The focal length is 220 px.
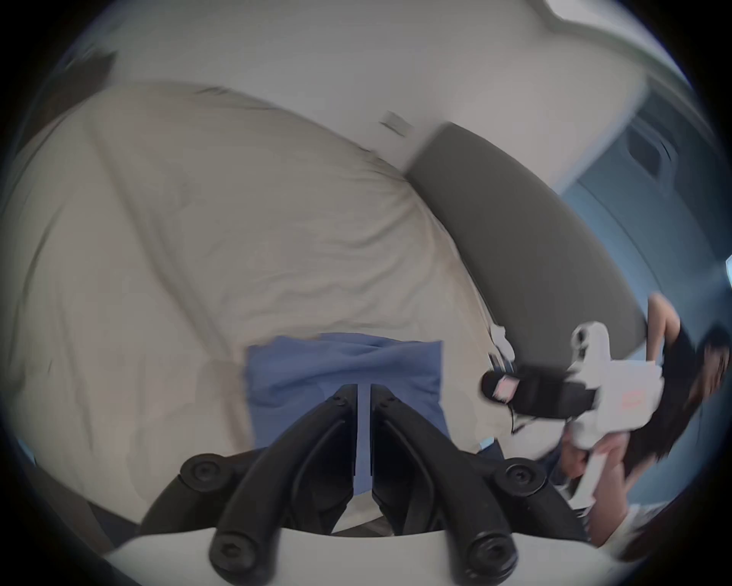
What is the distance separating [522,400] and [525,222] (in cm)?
76.2

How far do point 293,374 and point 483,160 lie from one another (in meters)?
1.16

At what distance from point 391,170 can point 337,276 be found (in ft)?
3.64

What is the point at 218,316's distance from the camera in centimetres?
19.9

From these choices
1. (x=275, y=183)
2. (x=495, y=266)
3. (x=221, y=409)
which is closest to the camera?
(x=221, y=409)

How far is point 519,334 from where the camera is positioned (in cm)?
62.4

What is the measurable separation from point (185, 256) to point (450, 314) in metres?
0.54

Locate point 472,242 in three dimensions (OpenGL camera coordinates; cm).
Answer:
(46.0, 22.3, -84.8)

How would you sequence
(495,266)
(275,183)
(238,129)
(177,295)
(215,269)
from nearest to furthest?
(177,295) → (215,269) → (275,183) → (238,129) → (495,266)

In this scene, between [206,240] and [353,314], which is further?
[353,314]

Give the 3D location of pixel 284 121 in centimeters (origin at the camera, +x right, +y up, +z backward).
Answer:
(-36.4, 77.1, -72.1)

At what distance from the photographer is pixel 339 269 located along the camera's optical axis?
367 mm

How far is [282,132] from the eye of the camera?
0.61m

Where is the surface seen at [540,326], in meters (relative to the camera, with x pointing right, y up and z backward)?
(0.580, -0.109, -0.568)

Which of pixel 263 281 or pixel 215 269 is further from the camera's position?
pixel 263 281

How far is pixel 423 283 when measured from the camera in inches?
20.55

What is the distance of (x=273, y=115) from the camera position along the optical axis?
2.298ft

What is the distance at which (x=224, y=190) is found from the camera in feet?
0.99

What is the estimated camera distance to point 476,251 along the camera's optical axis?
82.8 cm

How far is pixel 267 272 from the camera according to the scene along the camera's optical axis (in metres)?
0.27

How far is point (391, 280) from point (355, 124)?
3.779ft

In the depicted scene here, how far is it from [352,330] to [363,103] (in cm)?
130.3
